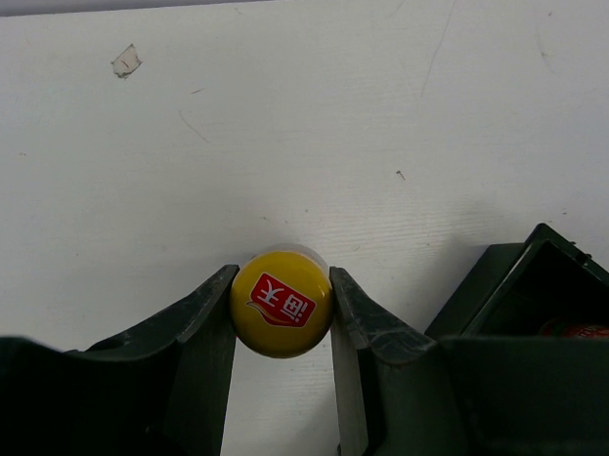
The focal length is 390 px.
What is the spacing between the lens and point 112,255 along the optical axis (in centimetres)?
33.4

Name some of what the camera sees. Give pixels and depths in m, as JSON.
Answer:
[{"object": "slim bottle", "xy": [282, 300], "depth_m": 0.117}, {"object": "black tray", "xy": [500, 287], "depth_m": 0.259}, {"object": "small scrap", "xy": [125, 61], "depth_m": 0.345}]

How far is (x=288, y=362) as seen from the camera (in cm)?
33.0

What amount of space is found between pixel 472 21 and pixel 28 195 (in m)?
0.432

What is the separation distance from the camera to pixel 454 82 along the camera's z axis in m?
0.349

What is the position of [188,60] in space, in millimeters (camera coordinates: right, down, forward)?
(-106, -153, 346)

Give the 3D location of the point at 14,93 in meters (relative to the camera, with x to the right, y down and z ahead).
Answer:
(-0.263, -0.122, 0.342)

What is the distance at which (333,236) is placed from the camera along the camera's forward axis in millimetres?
338

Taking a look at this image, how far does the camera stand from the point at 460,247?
340 millimetres

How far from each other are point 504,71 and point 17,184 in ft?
1.484

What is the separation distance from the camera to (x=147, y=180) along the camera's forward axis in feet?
1.111

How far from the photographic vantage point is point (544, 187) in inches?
13.57

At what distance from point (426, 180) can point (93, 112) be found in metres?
0.306

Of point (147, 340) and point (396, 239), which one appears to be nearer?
point (147, 340)

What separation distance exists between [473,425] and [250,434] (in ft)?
1.115

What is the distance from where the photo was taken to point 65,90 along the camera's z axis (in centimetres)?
34.3

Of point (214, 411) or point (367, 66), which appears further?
point (367, 66)

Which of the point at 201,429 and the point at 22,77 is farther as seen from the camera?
the point at 22,77
